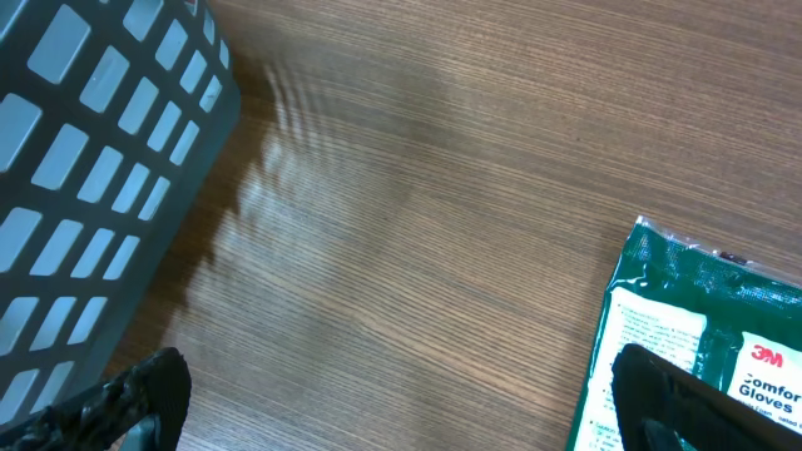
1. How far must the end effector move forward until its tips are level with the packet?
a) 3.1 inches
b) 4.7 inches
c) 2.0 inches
b
